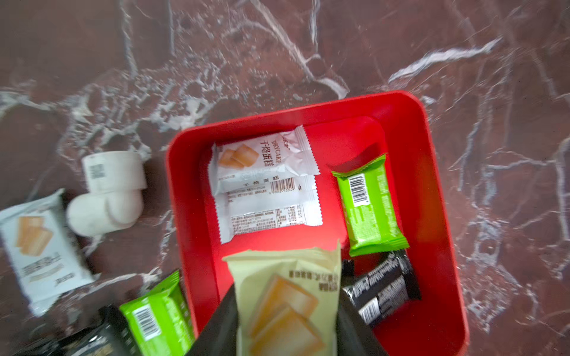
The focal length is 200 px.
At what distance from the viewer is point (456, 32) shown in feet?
0.686

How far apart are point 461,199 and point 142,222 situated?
0.315m

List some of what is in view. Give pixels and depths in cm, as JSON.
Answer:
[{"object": "green packet", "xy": [370, 209], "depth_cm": 18.1}, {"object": "cream packet", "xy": [278, 267], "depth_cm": 7.9}, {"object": "white pipe elbow", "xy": [110, 190], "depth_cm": 15.3}]

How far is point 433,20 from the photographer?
0.684 feet

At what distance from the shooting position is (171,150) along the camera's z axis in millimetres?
134

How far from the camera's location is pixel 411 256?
0.188 m

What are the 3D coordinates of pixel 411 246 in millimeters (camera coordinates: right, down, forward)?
(120, 61, 188)

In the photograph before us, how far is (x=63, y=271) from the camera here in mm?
170

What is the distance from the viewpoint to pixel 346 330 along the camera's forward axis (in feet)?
0.216

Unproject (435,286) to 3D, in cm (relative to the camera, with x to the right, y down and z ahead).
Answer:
(12.4, 8.4, 16.3)

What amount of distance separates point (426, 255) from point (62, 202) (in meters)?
0.320

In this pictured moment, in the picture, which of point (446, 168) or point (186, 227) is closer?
point (186, 227)

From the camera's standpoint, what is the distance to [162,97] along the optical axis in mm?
192

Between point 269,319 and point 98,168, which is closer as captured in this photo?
point 269,319

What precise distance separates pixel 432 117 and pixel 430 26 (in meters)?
0.089

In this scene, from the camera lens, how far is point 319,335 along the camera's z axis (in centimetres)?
7.5

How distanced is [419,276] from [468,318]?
0.266 ft

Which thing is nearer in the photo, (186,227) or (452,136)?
(186,227)
